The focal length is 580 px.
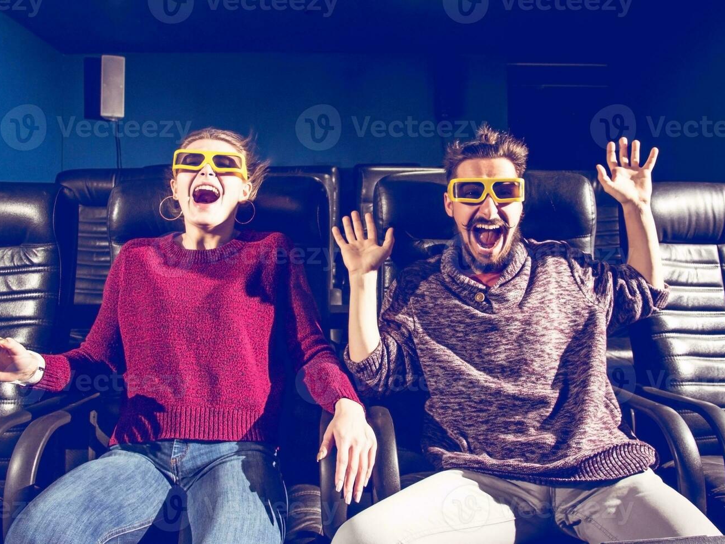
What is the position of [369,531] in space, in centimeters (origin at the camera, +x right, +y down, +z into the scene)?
(1, 52, 115)

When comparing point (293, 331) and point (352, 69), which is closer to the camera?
point (293, 331)

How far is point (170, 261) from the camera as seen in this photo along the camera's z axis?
1.58 metres

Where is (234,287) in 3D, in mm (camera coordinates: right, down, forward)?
(-335, 41, 1517)

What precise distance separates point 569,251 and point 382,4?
3.54 metres

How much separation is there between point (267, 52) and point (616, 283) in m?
5.07

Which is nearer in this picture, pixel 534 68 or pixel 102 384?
pixel 102 384

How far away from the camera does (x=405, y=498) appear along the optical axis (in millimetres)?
1242

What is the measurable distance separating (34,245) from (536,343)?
152 cm

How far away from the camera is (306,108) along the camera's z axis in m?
5.85

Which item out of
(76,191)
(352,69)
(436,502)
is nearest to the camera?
(436,502)

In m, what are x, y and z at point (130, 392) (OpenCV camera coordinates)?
(-0.59, 0.31, 1.47)

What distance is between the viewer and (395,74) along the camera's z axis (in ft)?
19.4

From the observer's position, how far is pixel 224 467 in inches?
51.7

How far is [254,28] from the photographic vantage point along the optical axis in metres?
5.04

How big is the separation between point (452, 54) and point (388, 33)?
87 centimetres

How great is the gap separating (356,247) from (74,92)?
5.45 metres

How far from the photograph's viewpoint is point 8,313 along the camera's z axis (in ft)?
5.79

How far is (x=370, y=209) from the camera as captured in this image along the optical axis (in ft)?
7.84

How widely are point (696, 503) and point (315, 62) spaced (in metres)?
5.40

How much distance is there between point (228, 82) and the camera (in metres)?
5.82

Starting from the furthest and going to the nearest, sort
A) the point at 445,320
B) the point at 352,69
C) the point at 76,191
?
the point at 352,69, the point at 76,191, the point at 445,320

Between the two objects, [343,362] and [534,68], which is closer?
[343,362]
